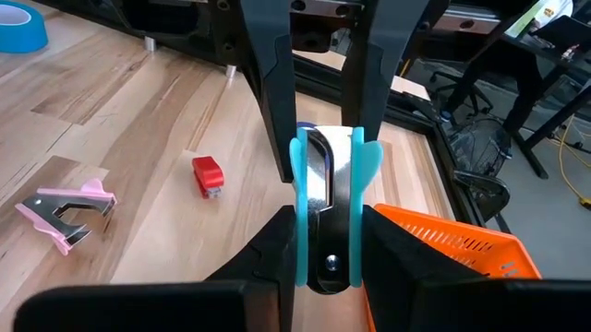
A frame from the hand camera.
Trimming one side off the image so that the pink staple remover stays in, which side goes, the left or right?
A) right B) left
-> A)
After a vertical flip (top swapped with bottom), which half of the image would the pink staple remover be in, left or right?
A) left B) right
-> A)
